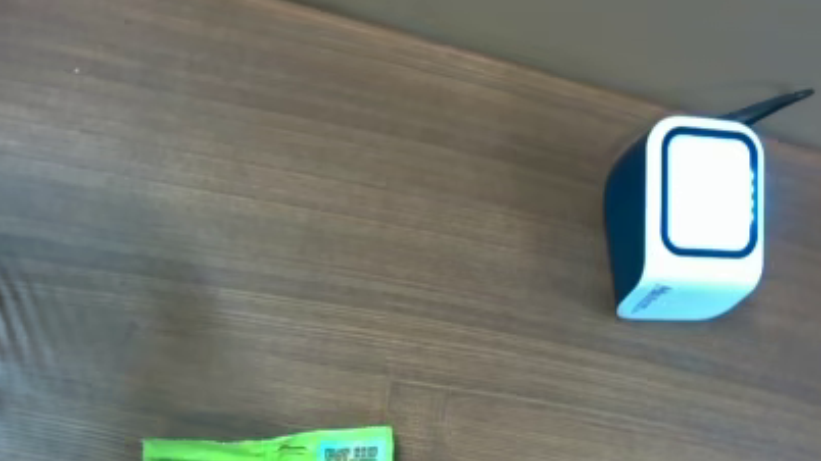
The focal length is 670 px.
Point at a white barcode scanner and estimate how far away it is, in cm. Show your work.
Pixel: (683, 192)
Edges: (611, 175), (763, 217)
Size in the image = sqrt((763 - 611)^2 + (217 - 175)^2) = 158 px
True size: about 10.2 cm
Depth = focal length * true size / size in the image = 670 * 10.2 / 158 = 43.3 cm
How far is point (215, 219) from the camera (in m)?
0.444
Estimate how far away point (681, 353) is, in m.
0.476
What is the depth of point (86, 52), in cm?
46.8
